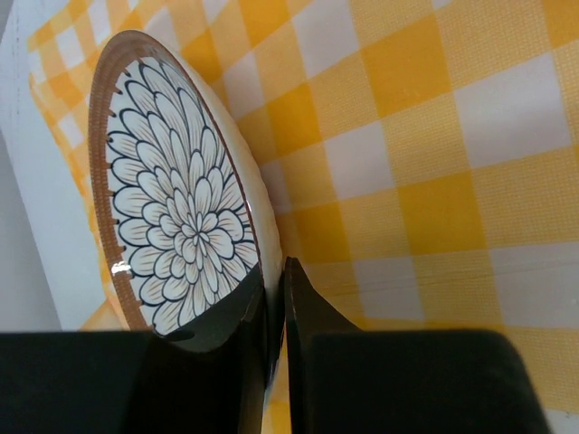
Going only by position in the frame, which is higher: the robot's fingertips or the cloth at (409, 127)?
the cloth at (409, 127)

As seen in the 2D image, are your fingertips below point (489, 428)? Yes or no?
no

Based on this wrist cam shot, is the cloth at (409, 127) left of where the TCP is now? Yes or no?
no

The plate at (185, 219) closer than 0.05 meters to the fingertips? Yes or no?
no

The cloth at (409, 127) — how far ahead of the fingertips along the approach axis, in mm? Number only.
22

